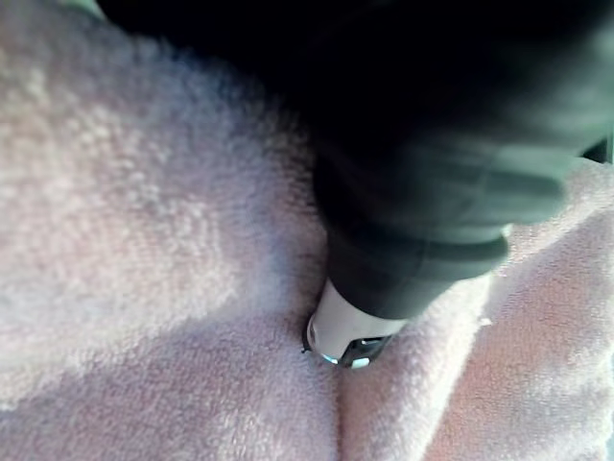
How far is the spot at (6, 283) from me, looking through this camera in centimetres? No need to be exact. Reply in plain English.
8 centimeters from the camera.
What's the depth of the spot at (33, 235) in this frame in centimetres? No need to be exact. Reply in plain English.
Close to 7 centimeters.
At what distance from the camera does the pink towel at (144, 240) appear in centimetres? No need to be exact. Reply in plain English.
Around 8 centimeters.
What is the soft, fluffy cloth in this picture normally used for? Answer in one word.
Drying
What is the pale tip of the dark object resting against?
The pink fluffy fabric
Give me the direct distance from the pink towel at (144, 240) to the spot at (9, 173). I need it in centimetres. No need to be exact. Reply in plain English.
Close to 3 centimeters.
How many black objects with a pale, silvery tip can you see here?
There is one black object with a pale, silvery tip.
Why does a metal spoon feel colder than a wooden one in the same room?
Metal conducts heat away from your hand faster than wood does.
